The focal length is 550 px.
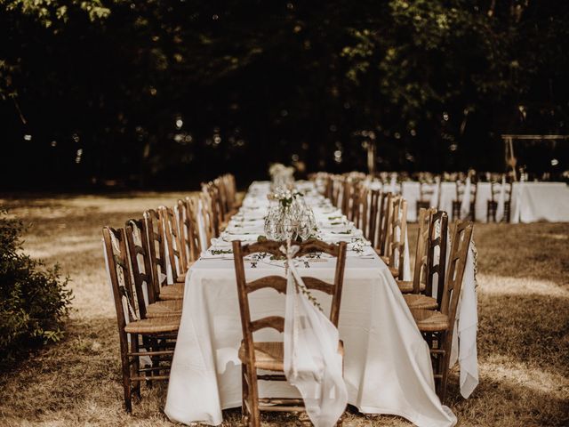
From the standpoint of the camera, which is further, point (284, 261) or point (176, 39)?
point (176, 39)

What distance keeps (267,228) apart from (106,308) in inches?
103

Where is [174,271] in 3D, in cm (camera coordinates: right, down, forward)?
(-97, 51, 489)

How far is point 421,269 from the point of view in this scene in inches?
180

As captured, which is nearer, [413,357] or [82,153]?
[413,357]

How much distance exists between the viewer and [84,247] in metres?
9.66

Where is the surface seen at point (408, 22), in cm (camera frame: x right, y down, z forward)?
(364, -559, 1622)

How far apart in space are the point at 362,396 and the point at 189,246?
9.41 feet

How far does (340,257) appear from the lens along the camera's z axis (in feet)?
9.46

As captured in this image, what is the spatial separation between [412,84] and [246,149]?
12.0 meters

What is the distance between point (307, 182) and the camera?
13.8m

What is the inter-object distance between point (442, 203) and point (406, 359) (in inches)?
356

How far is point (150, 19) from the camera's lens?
18.2 m

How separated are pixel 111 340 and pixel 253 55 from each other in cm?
1763

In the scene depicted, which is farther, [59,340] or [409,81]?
[409,81]

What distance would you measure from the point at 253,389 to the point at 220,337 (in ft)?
1.77

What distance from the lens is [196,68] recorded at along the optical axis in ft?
67.7

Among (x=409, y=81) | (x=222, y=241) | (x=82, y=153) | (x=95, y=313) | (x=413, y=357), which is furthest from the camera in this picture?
(x=82, y=153)

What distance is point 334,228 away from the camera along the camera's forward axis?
5.11 metres

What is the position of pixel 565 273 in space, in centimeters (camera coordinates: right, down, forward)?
(368, 78, 723)

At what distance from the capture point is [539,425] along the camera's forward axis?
337 centimetres

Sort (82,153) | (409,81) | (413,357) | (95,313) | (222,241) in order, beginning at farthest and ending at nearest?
(82,153) → (409,81) → (95,313) → (222,241) → (413,357)

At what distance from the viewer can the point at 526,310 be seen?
223 inches
